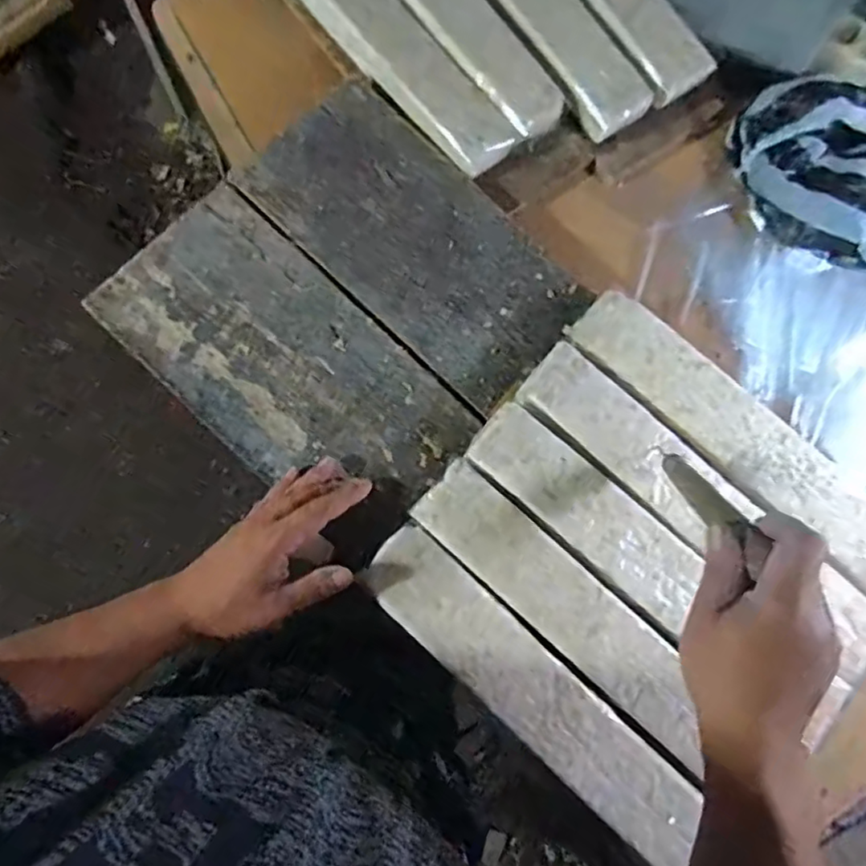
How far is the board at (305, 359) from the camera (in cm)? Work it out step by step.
Endpoints: (152, 240), (419, 495)
Real size ~ 32.4 cm
Apparent size = sqrt((419 - 152)**2 + (495 - 240)**2) = 369 px
Focal length ~ 610 px
Depth = focal length * real size / apparent size = 610 * 32.4 / 369 = 53.6 cm
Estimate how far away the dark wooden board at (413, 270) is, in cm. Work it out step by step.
Endpoints: (289, 128), (539, 361)
Real size ~ 32.6 cm
Apparent size = sqrt((539 - 289)**2 + (361 - 128)**2) = 342 px
Depth = focal length * real size / apparent size = 610 * 32.6 / 342 = 58.1 cm
